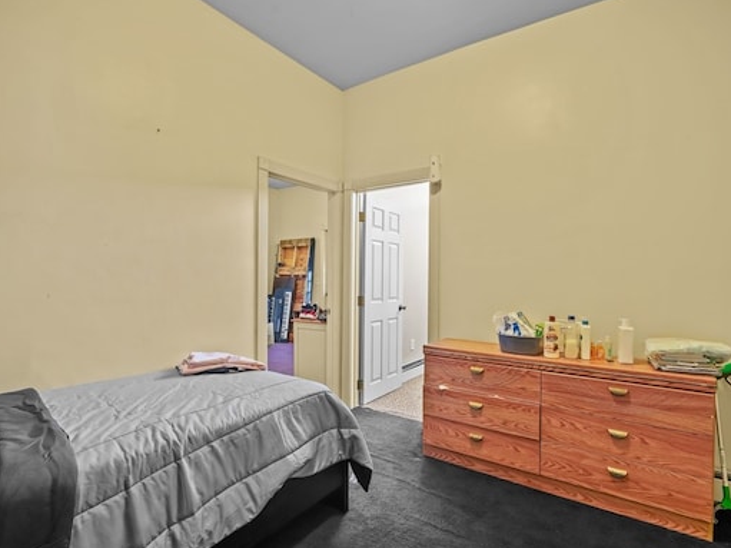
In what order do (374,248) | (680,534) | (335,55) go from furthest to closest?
(374,248) > (335,55) > (680,534)

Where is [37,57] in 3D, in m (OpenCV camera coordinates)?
(-1.56, -1.03, 1.90)

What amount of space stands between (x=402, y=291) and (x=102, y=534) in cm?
364

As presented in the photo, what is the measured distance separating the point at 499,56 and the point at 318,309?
8.98 feet

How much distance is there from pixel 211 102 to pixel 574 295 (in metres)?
2.73

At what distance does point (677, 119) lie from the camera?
2.22 meters

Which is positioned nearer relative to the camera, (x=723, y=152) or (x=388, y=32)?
(x=723, y=152)

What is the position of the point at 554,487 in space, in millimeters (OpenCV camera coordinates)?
(1084, 1221, 2195)

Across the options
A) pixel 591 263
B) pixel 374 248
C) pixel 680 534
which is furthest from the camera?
pixel 374 248

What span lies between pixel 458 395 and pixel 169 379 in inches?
67.2

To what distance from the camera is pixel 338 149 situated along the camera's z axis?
3667mm

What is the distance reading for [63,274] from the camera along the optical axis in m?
1.98

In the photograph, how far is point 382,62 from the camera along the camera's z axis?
3.21 metres

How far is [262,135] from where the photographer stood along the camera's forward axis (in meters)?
2.96

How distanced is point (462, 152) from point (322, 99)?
1.39 m

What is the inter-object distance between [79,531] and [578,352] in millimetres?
2410

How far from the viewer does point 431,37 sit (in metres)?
2.88

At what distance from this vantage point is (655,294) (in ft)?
7.41

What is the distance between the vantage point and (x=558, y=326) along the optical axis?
2375mm

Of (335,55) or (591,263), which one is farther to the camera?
(335,55)

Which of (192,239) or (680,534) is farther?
(192,239)

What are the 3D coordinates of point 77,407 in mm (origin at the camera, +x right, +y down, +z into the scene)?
(-1133, 525, 1555)

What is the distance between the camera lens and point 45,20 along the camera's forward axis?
1.92 m
